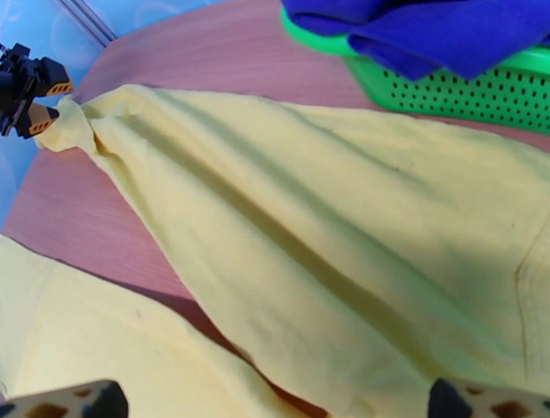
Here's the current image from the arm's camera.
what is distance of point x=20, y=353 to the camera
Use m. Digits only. 0.315
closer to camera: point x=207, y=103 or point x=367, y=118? point x=367, y=118
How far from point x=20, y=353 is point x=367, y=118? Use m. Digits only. 0.464
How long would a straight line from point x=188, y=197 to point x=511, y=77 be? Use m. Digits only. 0.256
